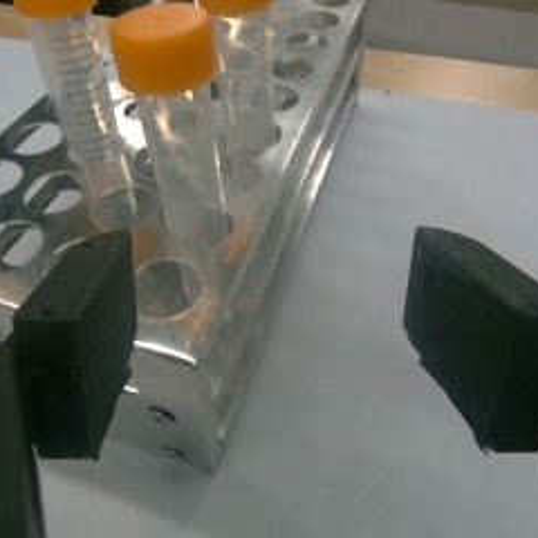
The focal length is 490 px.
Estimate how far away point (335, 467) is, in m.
0.16
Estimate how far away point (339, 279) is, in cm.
21.7
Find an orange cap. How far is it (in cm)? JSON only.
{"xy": [162, 32], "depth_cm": 9.3}
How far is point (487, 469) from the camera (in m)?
0.16
